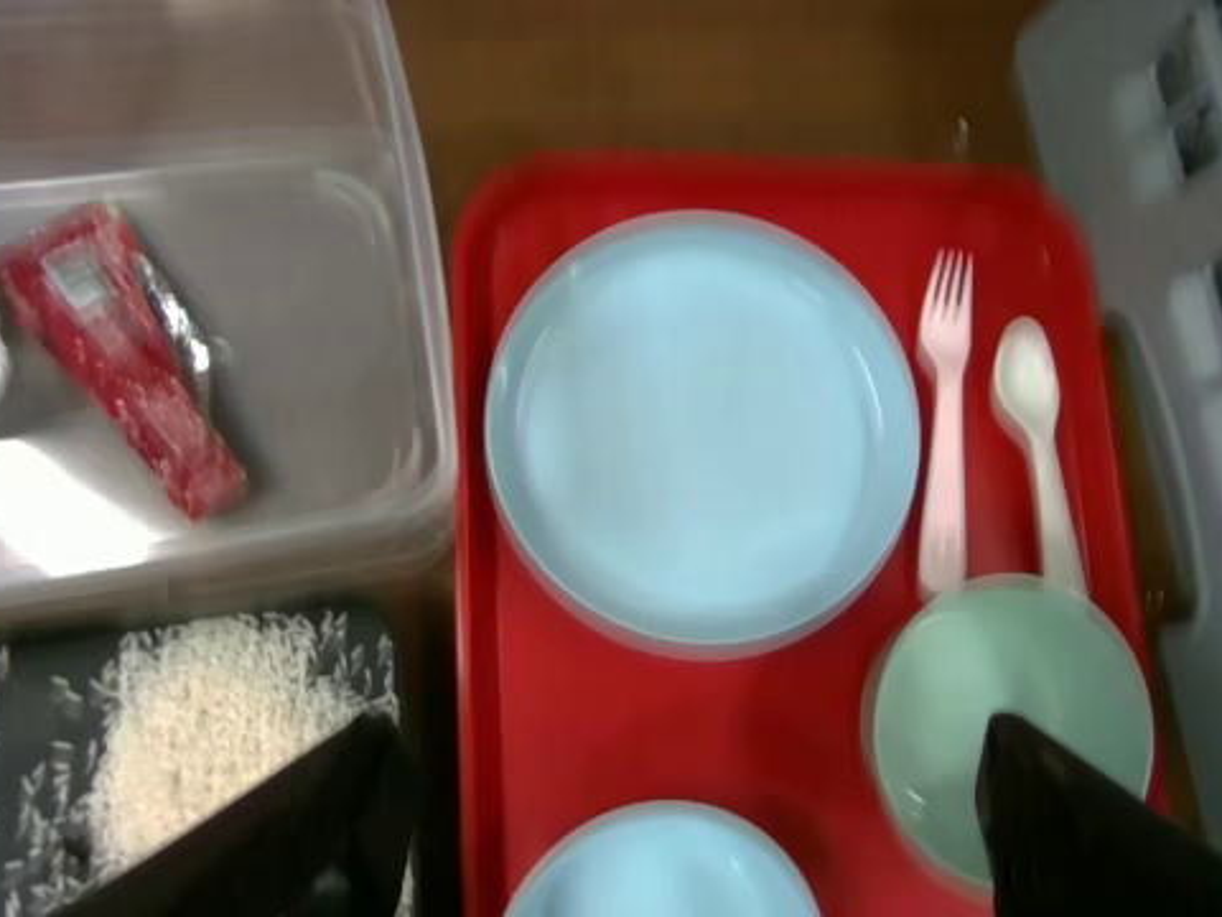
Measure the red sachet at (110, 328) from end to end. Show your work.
True size ≈ 13.9 cm
Edges: (44, 229), (231, 509)
Size in the image = √((231 - 44)² + (509 - 229)²) = 337 px
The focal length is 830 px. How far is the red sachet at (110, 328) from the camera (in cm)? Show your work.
Depth = focal length × true size / size in the image = 830 × 13.9 / 337 = 34.2 cm
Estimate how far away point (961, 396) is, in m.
0.393
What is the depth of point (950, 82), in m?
0.433
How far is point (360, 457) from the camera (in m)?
0.342
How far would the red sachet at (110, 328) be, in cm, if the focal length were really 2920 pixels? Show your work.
Depth = focal length × true size / size in the image = 2920 × 13.9 / 337 = 120.4 cm
